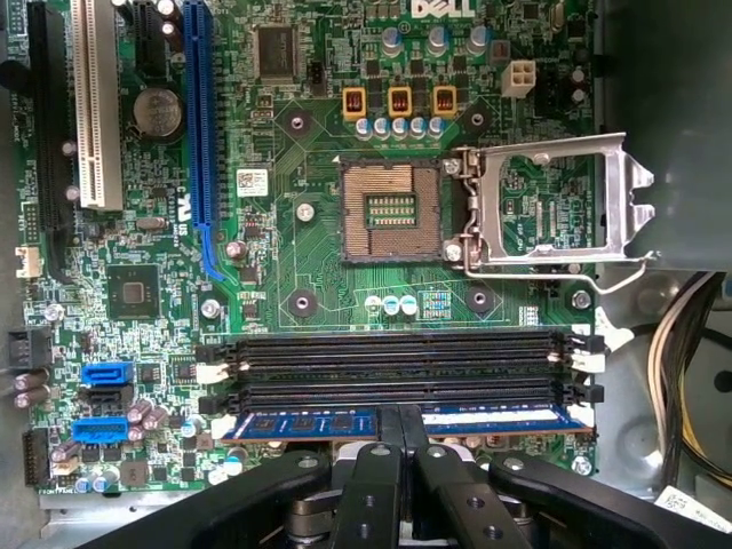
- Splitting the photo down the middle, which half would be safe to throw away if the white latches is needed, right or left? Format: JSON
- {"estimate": "left"}
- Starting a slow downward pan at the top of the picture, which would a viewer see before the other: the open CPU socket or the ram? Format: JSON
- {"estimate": "the open CPU socket"}
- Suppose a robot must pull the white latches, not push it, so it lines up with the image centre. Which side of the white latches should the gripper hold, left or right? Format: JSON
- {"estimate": "left"}
